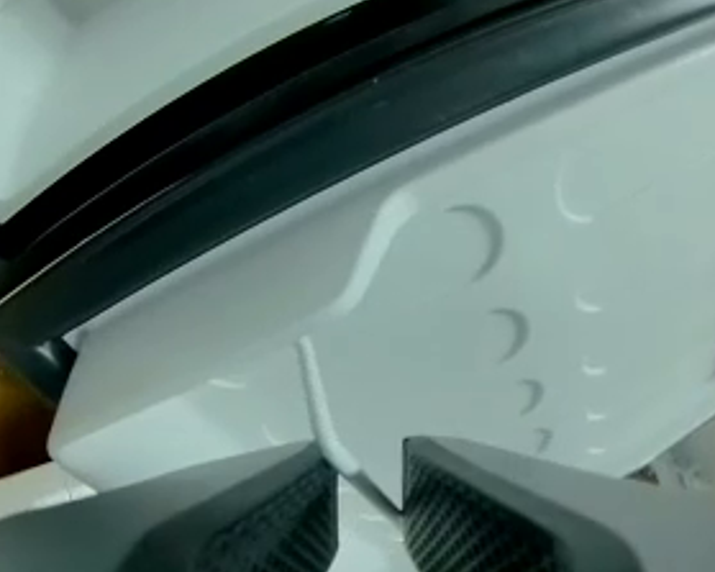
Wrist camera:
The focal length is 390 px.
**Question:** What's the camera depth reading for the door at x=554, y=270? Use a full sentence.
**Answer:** Measured from the camera, the door at x=554, y=270 is 17.1 centimeters away.

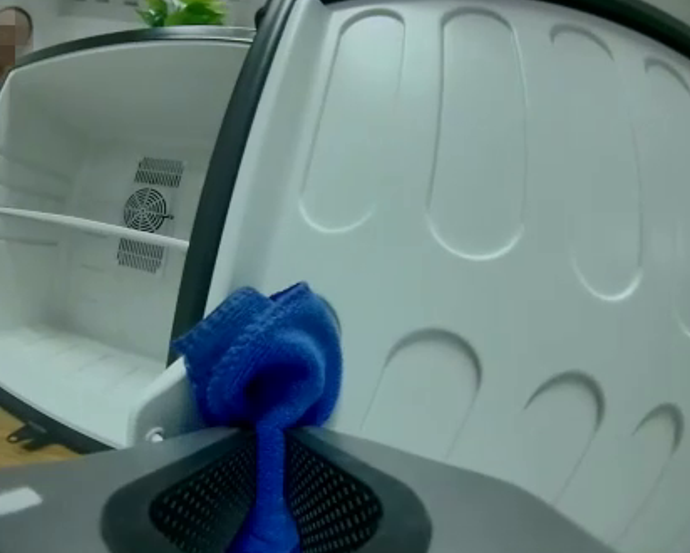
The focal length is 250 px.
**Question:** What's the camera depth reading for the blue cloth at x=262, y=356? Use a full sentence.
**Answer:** Measured from the camera, the blue cloth at x=262, y=356 is 8.9 centimeters away.

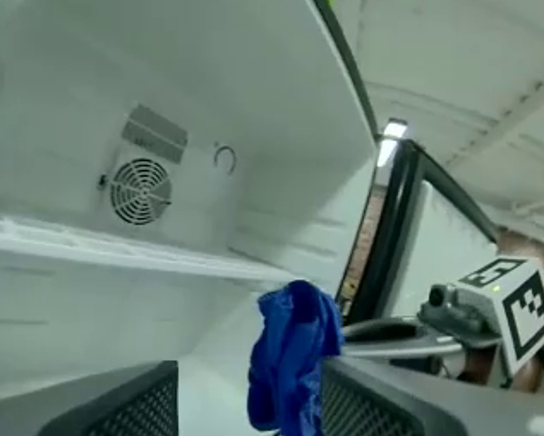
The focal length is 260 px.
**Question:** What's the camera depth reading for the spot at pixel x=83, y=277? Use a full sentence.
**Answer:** Measured from the camera, the spot at pixel x=83, y=277 is 25.1 centimeters away.

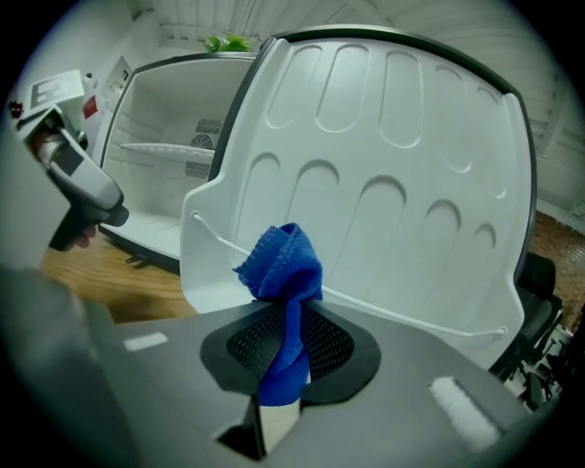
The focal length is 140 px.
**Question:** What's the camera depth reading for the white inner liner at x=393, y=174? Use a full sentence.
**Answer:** Measured from the camera, the white inner liner at x=393, y=174 is 9.5 centimeters away.

